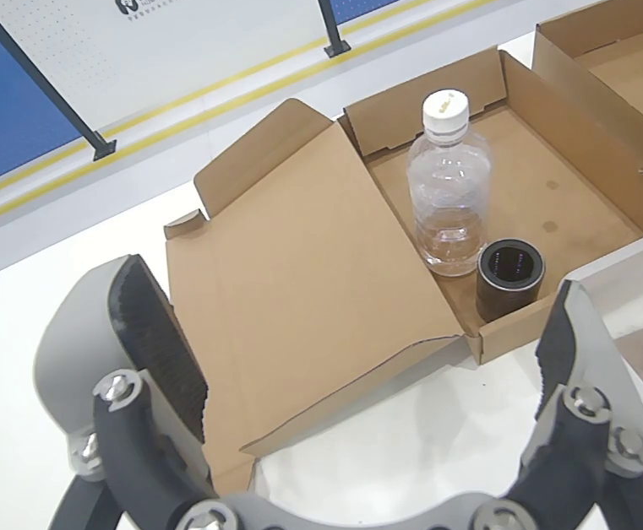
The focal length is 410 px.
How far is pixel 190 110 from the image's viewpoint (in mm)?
2320

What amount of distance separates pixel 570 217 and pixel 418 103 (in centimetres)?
22.1

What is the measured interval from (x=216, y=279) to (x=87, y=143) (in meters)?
2.41

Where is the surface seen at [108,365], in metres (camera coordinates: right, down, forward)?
(-0.050, 0.024, 0.098)

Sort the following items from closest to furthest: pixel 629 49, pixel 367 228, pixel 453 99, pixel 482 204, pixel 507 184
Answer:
pixel 453 99
pixel 482 204
pixel 367 228
pixel 507 184
pixel 629 49

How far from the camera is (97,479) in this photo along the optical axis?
0.280 ft

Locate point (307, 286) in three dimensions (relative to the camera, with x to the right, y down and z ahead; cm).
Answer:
(-1.2, 2.1, 39.1)

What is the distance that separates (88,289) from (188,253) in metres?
0.41

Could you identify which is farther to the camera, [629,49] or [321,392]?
[629,49]

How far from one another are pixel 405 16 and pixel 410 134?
7.131 ft

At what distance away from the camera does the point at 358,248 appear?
37.7cm

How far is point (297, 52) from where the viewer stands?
2.31 m

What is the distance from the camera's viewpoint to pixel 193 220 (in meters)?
0.52

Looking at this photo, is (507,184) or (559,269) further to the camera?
(507,184)

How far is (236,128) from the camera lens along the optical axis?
211.4 cm

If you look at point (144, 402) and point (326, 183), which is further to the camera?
point (326, 183)

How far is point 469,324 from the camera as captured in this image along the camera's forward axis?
1.180 feet

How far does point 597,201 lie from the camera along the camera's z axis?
0.39 meters

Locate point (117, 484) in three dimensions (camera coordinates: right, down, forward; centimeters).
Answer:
(-3.7, 4.0, 7.5)

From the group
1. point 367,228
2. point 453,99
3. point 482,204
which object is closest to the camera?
point 453,99

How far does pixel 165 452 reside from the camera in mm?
81

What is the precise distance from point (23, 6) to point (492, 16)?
2273mm

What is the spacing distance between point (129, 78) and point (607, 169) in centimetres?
242.4
